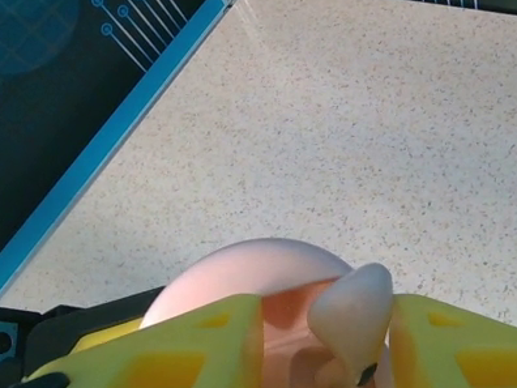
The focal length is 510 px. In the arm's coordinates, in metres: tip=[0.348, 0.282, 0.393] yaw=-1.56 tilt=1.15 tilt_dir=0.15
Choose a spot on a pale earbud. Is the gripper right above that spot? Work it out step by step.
Pale earbud: at (349, 319)
Spot straight below the gripper: (325, 319)
Offset right in the image ≈ 0.005 m
Offset up in the image ≈ -0.001 m
Image right, in the arm's axes = (cos(yaw), sin(yaw)) = (cos(-1.56), sin(-1.56)) = (0.011, -1.000)
Image up, in the arm's axes = (-sin(yaw), cos(yaw)) = (1.000, 0.011)
Move = offset right * image right + offset up * image up = 0.005 * (0.011, -1.000) + (-0.001) * (1.000, 0.011) = (-0.001, -0.005) m
New position = tip + move = (0.348, 0.282) + (-0.001, -0.005) = (0.347, 0.277) m
Distance to move = sqrt((-0.001)^2 + (-0.005)^2) = 0.005 m
Lined up (within 0.02 m)? 0.005 < 0.02, so yes
